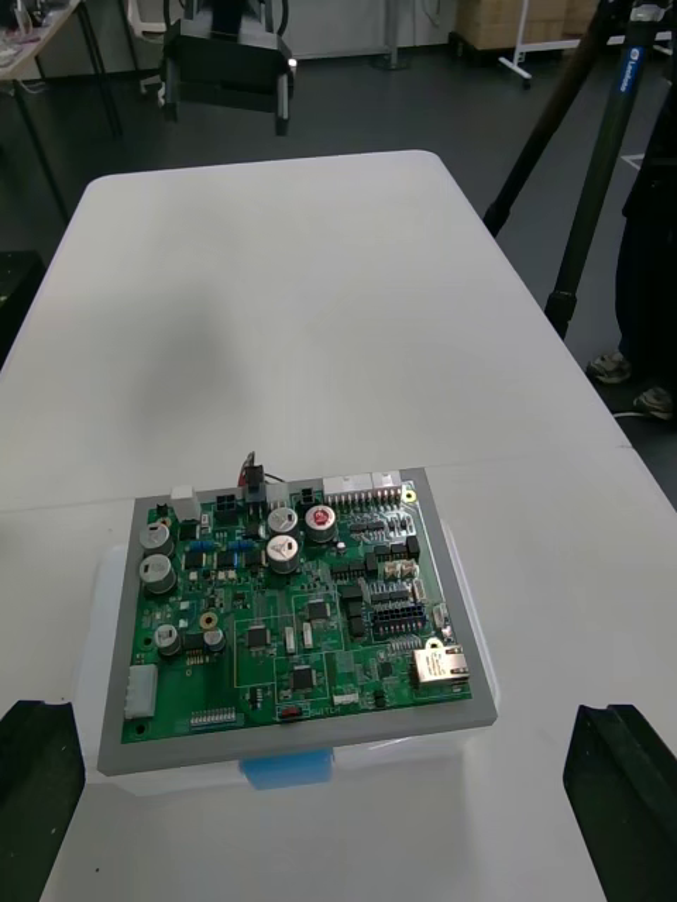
> Could you tell me the width of the board?
17.0 cm
> How far from the camera would you say the board is?
30.4 cm
